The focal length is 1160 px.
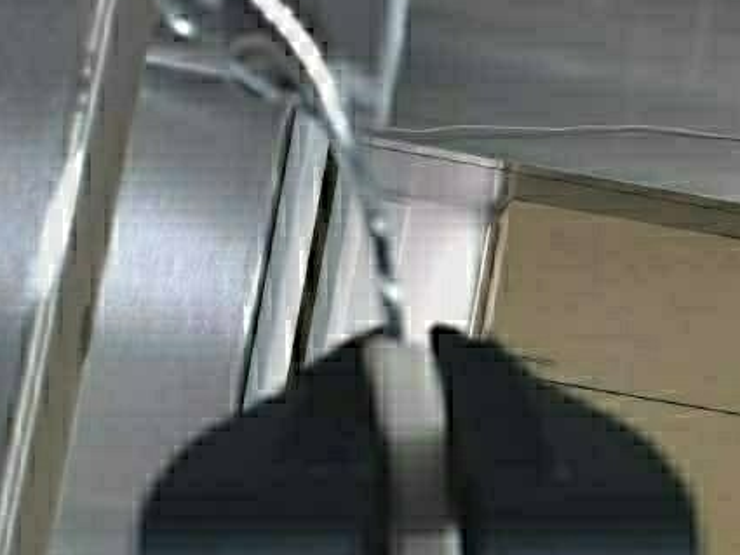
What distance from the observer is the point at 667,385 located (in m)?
2.39

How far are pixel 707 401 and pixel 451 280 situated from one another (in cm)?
61.9

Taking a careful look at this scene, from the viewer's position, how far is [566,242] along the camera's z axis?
2384 mm

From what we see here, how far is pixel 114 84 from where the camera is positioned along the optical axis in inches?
16.06

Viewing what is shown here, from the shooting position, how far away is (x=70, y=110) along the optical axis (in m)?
0.38

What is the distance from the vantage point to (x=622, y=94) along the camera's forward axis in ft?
6.45

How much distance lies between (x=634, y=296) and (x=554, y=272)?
0.581ft

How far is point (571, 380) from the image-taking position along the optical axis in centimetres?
235.8

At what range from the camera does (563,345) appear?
7.810 ft

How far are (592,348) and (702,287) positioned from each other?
10.48 inches

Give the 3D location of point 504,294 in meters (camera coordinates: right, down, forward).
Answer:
(0.276, 0.036, 2.380)

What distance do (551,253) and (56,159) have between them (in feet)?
6.74

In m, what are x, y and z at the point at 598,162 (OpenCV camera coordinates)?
(0.392, -0.198, 1.984)

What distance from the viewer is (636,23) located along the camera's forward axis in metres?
1.96

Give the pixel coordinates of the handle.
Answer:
(415, 482)

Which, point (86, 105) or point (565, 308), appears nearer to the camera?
point (86, 105)
